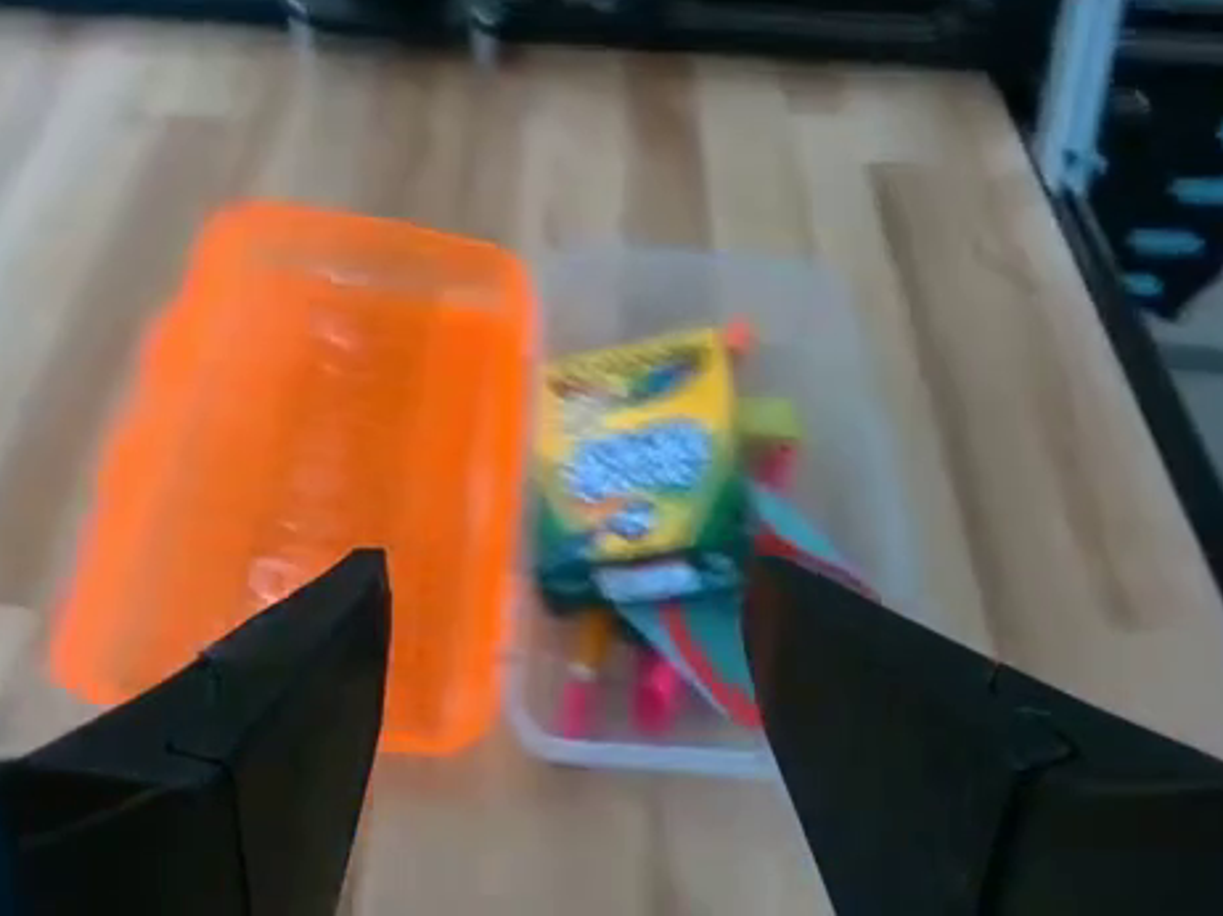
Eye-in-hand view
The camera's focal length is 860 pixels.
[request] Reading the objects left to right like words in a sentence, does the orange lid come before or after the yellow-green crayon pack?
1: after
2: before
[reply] 2
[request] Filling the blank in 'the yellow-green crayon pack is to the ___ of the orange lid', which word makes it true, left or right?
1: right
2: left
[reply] 1
